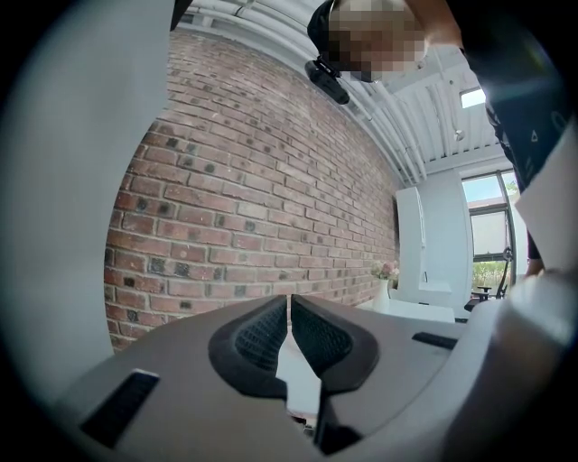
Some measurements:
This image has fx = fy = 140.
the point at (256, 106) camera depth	565 millimeters
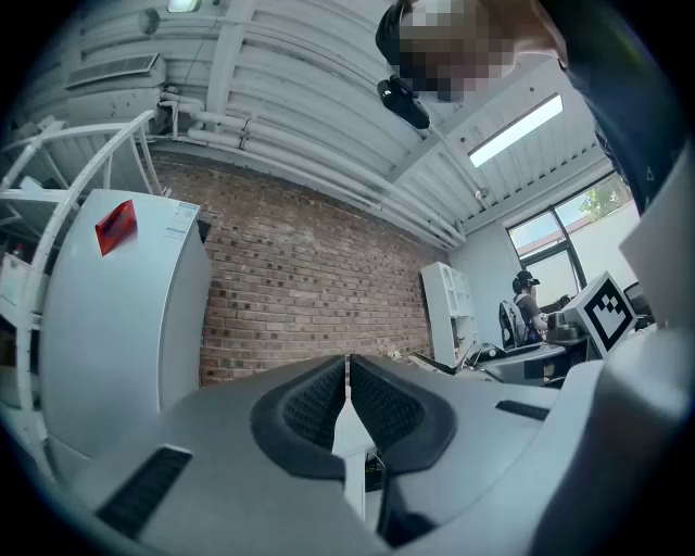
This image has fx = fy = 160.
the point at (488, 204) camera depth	2665 millimeters
